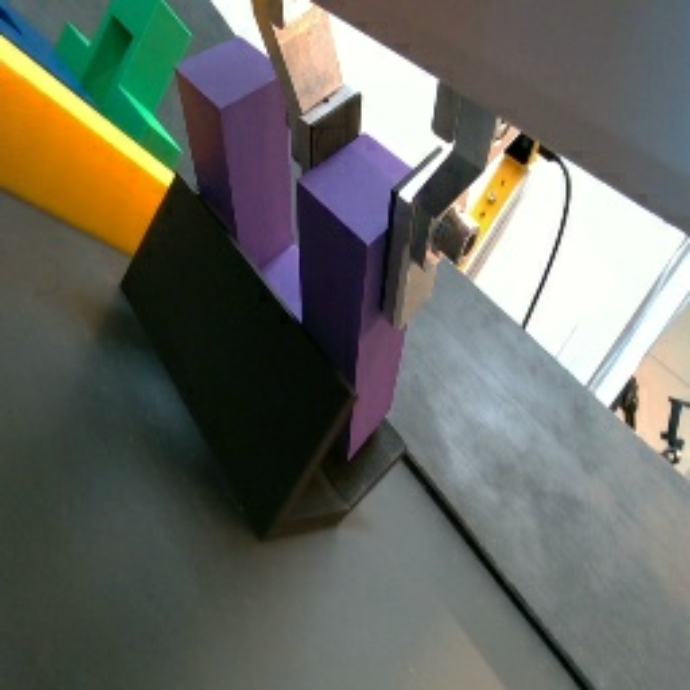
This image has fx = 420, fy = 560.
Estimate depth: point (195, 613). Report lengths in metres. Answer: approximately 0.101 m
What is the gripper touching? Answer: It appears to be gripping one upright prong of a purple block.
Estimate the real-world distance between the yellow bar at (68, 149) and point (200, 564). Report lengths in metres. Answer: approximately 0.157 m
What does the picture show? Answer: A robot gripper is at a purple block with two upright prongs, which sits in a black holder on a dark table, with yellow, green and blue pieces nearby.
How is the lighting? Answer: Bright background, dimmer table in front
